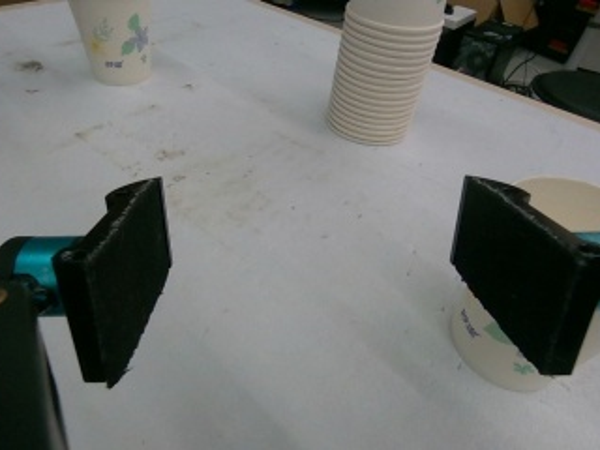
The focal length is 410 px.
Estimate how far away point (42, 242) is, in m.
0.082
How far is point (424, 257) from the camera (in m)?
0.249
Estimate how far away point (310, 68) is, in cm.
44.2
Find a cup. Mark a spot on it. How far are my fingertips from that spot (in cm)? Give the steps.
Where the fingertips would meet: pixel (311, 248), depth ≈ 11.2 cm
Cup: pixel (111, 21), depth ≈ 33.8 cm
Forward = object depth - fingertip depth = 33.8 - 11.2 = 22.6 cm
Right of the fingertips ≈ -14.9 cm
Down from the fingertips ≈ -17.6 cm
Straight-line distance = √(forward² + right² + down²) = √(22.6² + (-14.9)² + (-17.6)²) = 32.3 cm
